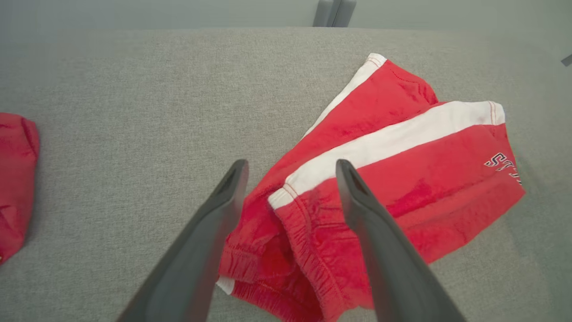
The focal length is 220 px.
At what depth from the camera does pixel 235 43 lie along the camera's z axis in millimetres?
292

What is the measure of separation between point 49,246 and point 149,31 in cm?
26.8

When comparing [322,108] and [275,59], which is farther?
[275,59]

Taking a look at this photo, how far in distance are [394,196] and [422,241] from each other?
0.051 meters

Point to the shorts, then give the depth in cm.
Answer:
[393, 179], 16.8 cm

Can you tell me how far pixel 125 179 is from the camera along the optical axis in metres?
0.195

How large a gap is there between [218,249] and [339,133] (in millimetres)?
175

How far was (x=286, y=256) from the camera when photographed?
0.159m

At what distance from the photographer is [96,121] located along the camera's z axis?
215 millimetres

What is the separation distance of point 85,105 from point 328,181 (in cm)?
26.0

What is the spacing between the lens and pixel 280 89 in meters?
0.259

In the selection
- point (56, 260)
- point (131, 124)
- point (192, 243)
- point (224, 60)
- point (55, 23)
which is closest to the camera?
point (192, 243)

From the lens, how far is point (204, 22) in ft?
1.849

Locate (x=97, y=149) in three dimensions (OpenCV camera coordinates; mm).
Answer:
(-181, -5, 203)

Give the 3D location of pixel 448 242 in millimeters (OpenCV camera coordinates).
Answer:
(136, 74, 179)

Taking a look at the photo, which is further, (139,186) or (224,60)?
(224,60)

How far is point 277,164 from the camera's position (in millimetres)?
210

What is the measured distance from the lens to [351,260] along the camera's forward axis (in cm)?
15.8
